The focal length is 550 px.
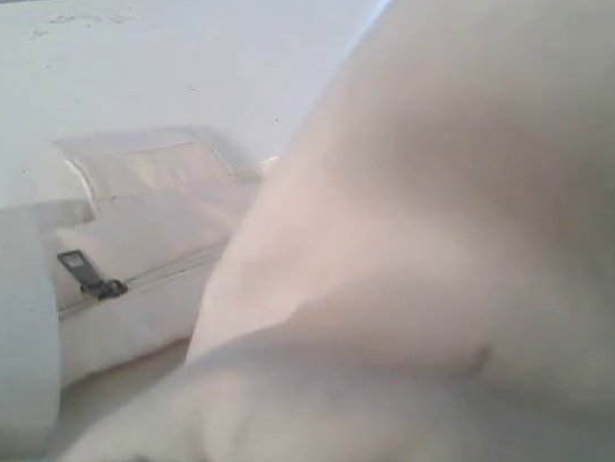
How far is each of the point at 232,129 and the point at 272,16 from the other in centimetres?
21.5

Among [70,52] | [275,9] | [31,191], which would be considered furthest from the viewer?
[275,9]

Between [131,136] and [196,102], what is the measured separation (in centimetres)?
7.7

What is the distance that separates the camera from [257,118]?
48.2cm

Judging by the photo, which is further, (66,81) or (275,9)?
(275,9)

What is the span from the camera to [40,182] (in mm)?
365

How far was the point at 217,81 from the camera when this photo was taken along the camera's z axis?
0.49 m

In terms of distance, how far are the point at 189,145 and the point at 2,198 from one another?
0.12 meters

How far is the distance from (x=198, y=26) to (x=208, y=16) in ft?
0.09

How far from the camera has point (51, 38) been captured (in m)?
0.46

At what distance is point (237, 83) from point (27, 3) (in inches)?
7.35

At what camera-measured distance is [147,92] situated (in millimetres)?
453

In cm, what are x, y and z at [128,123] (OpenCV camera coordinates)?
(-13.7, -8.3, 42.4)

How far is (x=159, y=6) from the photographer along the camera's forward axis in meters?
0.54

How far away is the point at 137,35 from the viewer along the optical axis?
19.63 inches

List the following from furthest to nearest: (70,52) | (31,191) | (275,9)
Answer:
(275,9) → (70,52) → (31,191)

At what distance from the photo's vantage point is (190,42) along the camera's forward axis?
52.0cm

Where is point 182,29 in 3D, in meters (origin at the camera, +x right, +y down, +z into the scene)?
(-0.120, -0.194, 0.528)

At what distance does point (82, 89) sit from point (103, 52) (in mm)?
55

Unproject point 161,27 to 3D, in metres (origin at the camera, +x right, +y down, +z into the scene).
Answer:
(-0.138, -0.192, 0.519)

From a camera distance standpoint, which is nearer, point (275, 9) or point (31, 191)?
point (31, 191)

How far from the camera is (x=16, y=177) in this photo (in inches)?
14.30
